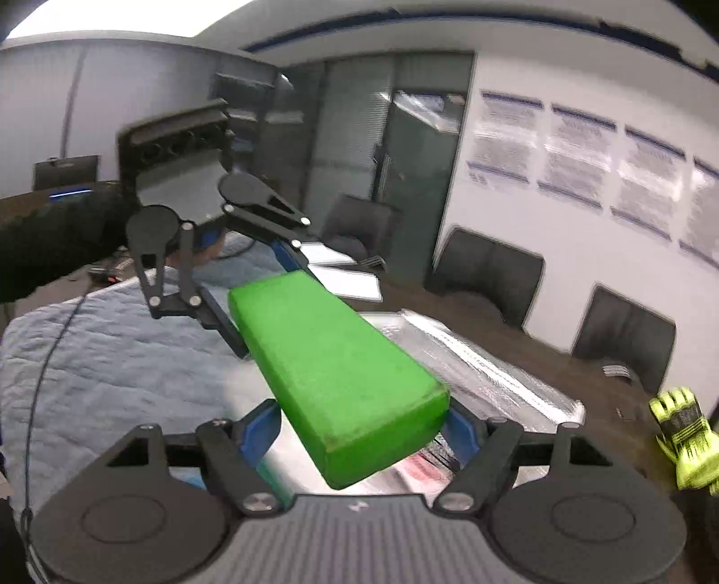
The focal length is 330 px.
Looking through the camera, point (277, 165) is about four hundred eight centimetres away.
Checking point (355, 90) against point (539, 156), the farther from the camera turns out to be point (355, 90).
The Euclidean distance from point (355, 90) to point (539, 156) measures two hundred twenty-seven centimetres.
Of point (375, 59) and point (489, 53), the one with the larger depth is point (375, 59).
